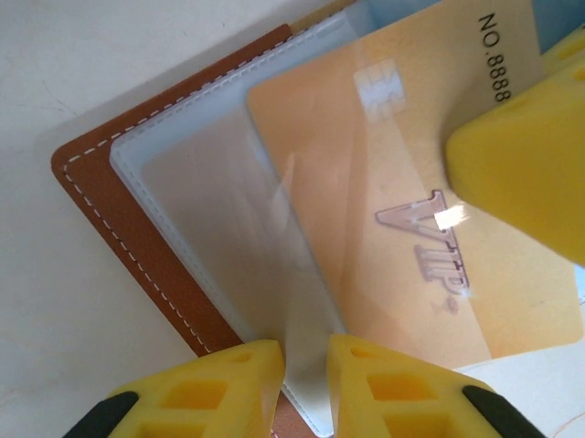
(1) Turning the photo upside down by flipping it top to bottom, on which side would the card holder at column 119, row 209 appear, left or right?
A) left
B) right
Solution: A
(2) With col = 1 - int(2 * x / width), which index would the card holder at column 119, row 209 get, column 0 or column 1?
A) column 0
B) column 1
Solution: B
